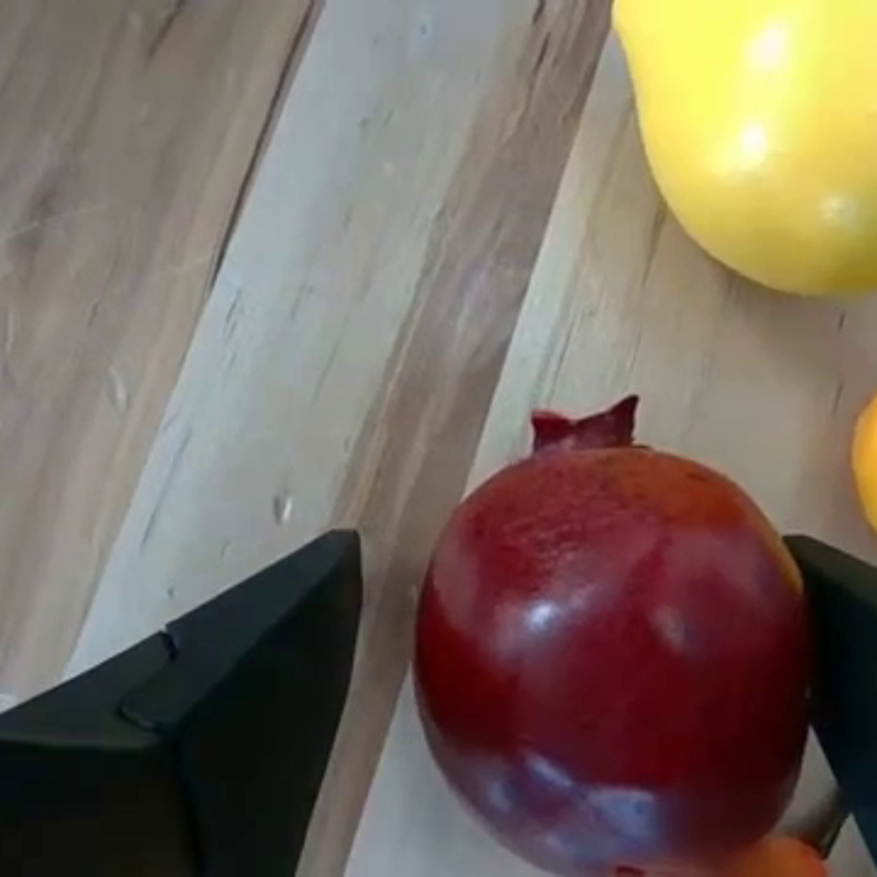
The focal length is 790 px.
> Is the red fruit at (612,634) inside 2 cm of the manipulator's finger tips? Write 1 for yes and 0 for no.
0
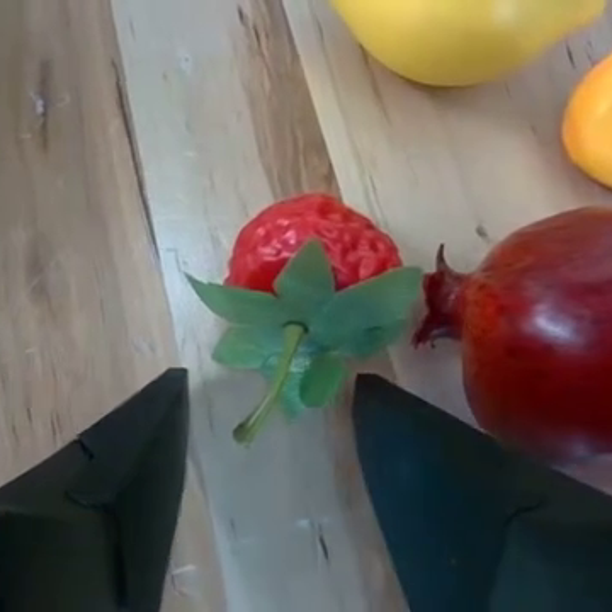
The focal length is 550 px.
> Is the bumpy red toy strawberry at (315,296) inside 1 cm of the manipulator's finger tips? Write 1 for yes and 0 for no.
0
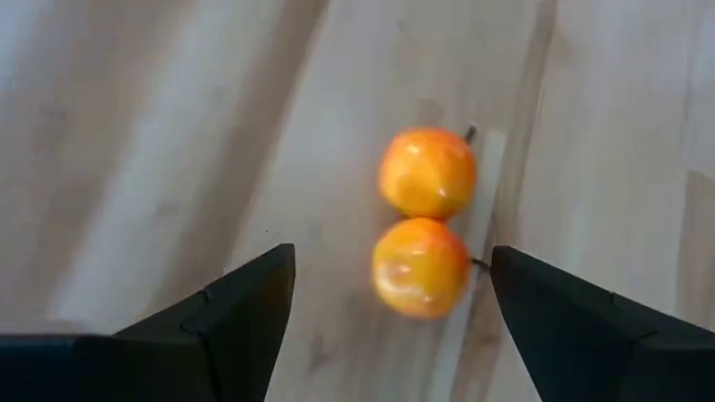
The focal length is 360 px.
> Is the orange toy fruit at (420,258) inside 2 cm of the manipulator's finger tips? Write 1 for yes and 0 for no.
1
